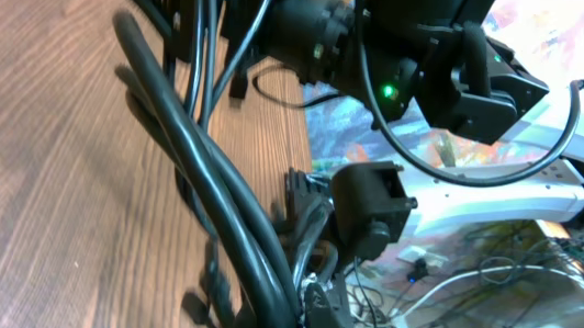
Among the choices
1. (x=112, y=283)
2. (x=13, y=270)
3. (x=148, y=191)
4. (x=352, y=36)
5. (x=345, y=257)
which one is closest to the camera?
(x=352, y=36)

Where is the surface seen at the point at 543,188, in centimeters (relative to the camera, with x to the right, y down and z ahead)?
(26.3, 2.5, 36.5)

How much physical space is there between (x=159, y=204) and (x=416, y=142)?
869 mm

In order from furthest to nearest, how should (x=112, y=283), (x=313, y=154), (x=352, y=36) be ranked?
(x=313, y=154)
(x=112, y=283)
(x=352, y=36)

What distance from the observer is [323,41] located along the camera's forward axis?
0.238 m

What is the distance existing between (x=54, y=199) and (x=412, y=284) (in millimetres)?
1577

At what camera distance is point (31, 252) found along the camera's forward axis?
0.987 feet

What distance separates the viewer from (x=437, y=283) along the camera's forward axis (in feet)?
4.911

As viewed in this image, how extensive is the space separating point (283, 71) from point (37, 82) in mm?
478

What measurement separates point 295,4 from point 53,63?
368 millimetres

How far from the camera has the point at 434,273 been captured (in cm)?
154.9

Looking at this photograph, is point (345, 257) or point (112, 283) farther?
point (345, 257)

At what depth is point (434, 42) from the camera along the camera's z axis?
0.219 m

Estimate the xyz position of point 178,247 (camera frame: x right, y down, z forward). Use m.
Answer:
(-0.121, 0.089, 0.380)

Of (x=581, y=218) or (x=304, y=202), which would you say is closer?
(x=581, y=218)

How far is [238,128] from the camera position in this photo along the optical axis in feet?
1.874

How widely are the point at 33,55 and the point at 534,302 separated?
1.435 metres

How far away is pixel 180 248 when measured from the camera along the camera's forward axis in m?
0.381

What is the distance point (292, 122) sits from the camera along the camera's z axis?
0.675 m

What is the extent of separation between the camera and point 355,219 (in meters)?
0.342

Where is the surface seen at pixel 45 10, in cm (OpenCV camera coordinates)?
(-34.4, -21.5, 50.1)

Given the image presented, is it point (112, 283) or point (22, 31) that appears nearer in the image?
point (112, 283)

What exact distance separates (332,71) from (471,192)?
219 millimetres
